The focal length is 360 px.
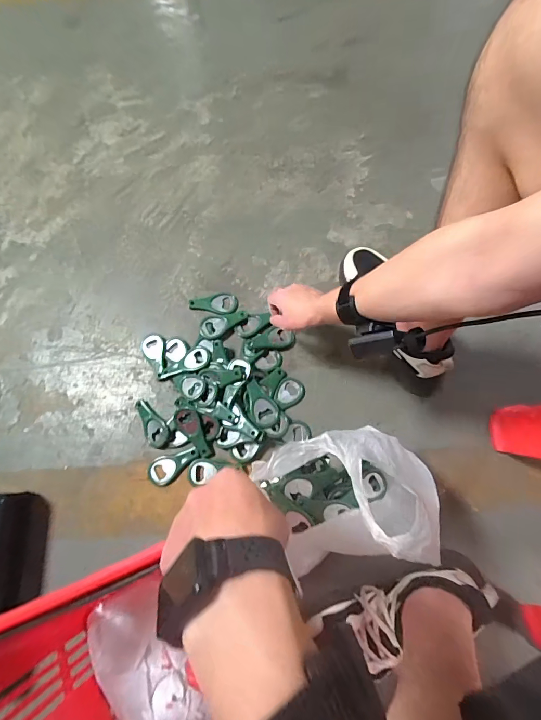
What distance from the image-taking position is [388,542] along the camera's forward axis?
0.301 m

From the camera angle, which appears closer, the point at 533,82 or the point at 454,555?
the point at 533,82

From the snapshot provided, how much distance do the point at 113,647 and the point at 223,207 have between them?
78.8cm

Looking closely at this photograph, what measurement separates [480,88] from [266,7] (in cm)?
108.9

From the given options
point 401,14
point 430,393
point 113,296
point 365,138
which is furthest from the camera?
point 401,14

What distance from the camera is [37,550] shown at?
575 millimetres

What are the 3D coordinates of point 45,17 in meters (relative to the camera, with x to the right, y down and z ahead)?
(-0.630, -0.960, 1.017)

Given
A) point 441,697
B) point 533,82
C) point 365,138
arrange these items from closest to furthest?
point 533,82 < point 441,697 < point 365,138

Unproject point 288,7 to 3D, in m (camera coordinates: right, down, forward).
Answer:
(0.050, -0.982, 1.010)

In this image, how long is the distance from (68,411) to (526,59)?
2.430 ft

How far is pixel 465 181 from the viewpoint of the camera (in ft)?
1.061

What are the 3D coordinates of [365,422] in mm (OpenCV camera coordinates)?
(171, 112, 652)

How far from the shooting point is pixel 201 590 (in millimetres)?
169

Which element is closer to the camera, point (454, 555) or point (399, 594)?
point (399, 594)

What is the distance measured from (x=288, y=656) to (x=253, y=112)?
1027mm

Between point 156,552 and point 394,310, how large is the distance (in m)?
0.347

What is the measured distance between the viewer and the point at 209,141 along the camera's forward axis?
84.8 cm

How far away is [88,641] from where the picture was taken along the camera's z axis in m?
0.485

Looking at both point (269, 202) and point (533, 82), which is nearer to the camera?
point (533, 82)

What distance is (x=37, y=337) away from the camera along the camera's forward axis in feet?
2.319

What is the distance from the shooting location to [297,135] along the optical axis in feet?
2.775

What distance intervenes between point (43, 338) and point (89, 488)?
30.4cm

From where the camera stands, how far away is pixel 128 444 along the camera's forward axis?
64.4 cm
